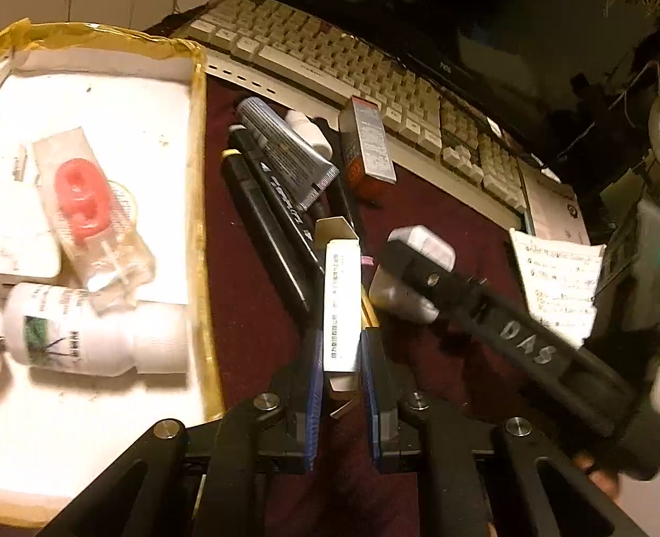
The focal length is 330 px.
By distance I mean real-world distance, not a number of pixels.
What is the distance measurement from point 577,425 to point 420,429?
0.076 meters

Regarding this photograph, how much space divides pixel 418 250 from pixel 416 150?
7.69 inches

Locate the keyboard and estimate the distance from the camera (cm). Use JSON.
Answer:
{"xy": [357, 68], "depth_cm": 29.8}

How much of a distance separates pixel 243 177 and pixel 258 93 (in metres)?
0.112

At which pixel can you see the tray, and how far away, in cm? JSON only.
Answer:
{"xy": [196, 127], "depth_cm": 15.9}

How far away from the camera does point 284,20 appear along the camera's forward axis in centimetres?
27.8

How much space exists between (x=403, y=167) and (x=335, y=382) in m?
0.237

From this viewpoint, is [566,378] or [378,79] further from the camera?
[378,79]

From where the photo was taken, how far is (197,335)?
0.117 metres

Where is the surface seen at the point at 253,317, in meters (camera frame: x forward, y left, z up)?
(0.163, 0.039, -0.025)

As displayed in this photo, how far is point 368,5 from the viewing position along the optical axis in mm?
287

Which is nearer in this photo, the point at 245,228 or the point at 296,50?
the point at 245,228

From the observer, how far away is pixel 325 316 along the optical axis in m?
0.120

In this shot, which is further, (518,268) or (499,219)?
(499,219)

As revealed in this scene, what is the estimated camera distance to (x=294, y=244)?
0.601ft

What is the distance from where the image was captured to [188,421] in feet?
0.401

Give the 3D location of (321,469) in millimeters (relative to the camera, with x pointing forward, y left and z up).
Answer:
(139, 5, -98)

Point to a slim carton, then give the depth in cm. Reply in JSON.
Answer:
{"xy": [342, 308], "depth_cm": 12.2}

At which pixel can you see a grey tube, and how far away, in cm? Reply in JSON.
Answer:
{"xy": [287, 153], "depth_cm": 20.6}

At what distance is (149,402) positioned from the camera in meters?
0.118

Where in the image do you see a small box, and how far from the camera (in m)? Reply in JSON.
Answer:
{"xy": [367, 143], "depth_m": 0.237}

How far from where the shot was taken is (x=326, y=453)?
144mm
